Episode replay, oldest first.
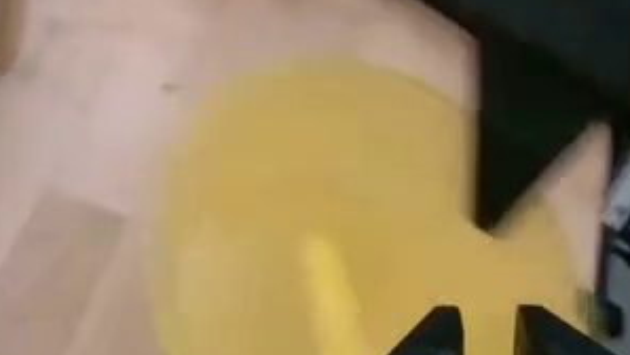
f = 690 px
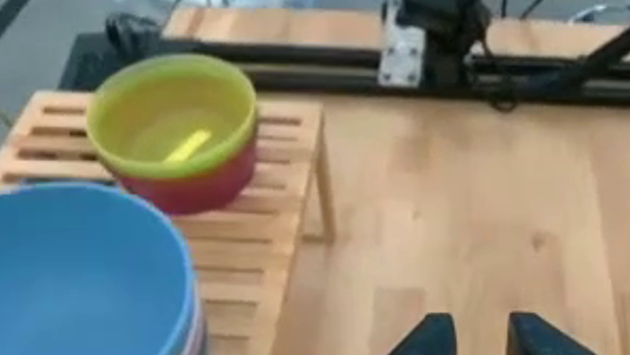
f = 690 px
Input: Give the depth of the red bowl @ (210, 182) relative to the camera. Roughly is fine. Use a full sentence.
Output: Looking through the camera, the red bowl @ (210, 182) is about 497 mm away.
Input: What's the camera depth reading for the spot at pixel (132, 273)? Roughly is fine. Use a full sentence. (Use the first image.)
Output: The camera depth at the spot at pixel (132, 273) is 425 mm.
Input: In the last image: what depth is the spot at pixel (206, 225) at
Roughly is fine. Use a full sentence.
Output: The spot at pixel (206, 225) sits 527 mm from the camera.
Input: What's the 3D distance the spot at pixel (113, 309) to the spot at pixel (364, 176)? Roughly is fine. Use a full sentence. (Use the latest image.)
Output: The direct distance between the spot at pixel (113, 309) and the spot at pixel (364, 176) works out to 418 mm.
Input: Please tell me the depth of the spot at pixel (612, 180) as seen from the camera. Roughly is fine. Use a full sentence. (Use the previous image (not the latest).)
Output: The camera is separated from the spot at pixel (612, 180) by 633 mm.
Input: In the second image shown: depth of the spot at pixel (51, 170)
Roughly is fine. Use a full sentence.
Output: Measured from the camera, the spot at pixel (51, 170) is 585 mm away.
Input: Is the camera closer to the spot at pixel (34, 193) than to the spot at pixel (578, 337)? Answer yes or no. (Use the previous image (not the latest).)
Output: no
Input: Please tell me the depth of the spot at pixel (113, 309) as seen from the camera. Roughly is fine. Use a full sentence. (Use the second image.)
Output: The camera's distance to the spot at pixel (113, 309) comes out to 404 mm.
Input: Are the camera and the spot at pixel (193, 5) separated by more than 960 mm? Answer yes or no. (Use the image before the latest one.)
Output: no
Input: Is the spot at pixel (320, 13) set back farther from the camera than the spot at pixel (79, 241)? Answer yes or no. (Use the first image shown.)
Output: yes
